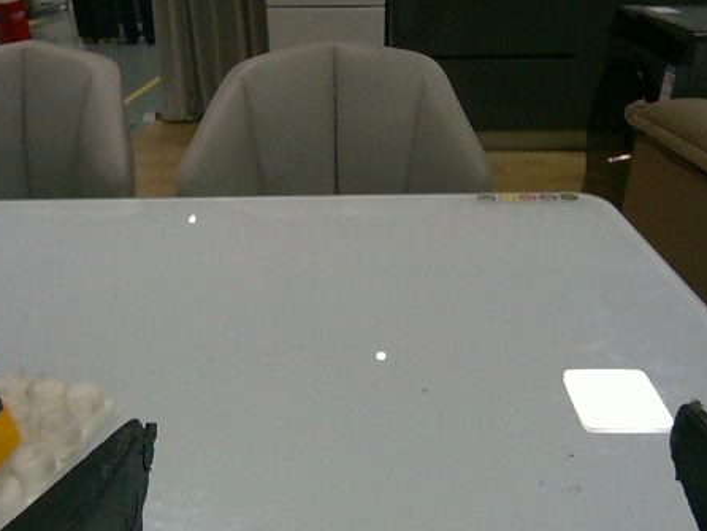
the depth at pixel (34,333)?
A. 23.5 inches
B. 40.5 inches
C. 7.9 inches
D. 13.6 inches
A
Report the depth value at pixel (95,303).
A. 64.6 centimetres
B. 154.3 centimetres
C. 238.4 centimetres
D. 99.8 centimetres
A
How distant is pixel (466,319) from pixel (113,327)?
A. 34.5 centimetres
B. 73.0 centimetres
A
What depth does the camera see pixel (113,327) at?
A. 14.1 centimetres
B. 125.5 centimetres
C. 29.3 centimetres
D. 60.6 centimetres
D
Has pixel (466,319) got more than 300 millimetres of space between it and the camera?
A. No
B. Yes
B
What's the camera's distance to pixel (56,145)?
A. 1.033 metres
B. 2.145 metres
A
